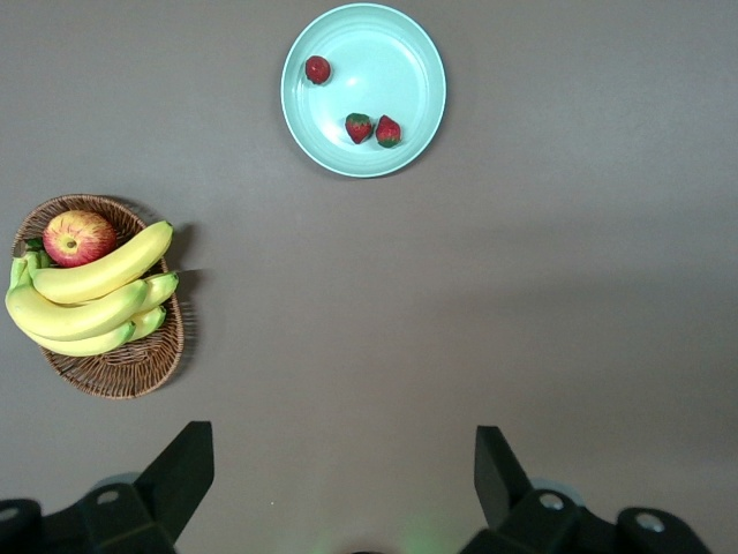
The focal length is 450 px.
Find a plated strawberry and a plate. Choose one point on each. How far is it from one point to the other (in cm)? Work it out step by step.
Plated strawberry: at (316, 66), depth: about 52.7 cm
Plate: at (385, 62), depth: about 54.8 cm
Offset across the image: about 8.4 cm
Depth offset = 54.8 - 52.7 = 2.1 cm
Distance = sqrt(offset across the image^2 + depth offset^2) = sqrt(8.4^2 + 2.1^2) = 8.7 cm
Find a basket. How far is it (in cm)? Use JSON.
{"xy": [140, 366], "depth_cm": 62.8}
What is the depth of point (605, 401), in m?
0.637
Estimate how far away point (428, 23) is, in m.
0.543
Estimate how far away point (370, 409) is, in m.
0.644
